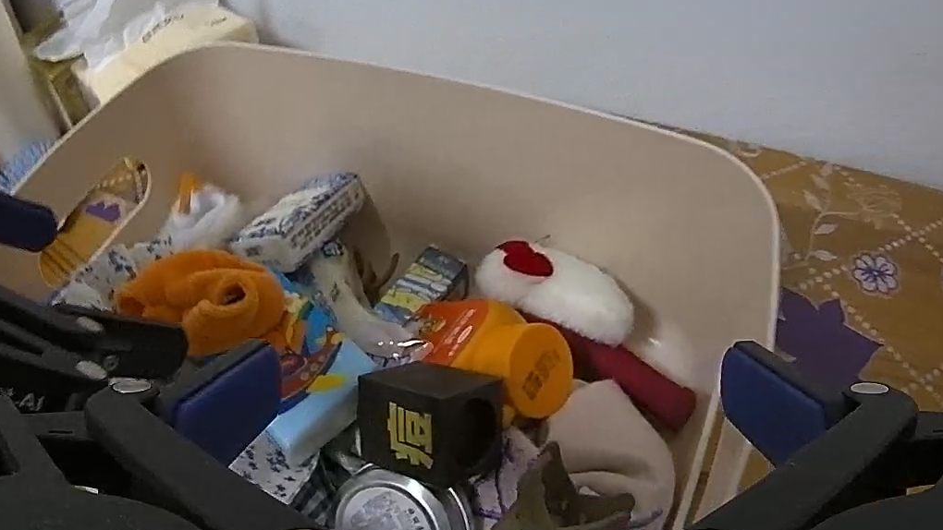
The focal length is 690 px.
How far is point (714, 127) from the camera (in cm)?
44.3
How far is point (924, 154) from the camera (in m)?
0.400
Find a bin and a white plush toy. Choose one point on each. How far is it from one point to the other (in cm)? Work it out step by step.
Bin: pixel (460, 166), depth ≈ 32.3 cm
White plush toy: pixel (548, 283), depth ≈ 28.9 cm
Gap in the image plane ≈ 6.4 cm
Depth gap = 32.3 - 28.9 = 3.4 cm
Straight-line distance = sqrt(gap in the image plane^2 + depth gap^2) = sqrt(6.4^2 + 3.4^2) = 7.2 cm
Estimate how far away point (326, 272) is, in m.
0.300
